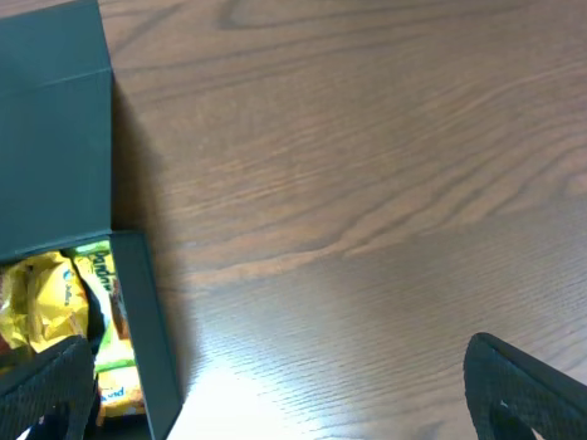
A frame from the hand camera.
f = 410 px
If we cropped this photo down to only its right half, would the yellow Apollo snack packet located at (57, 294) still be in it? no
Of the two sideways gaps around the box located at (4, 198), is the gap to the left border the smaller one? yes
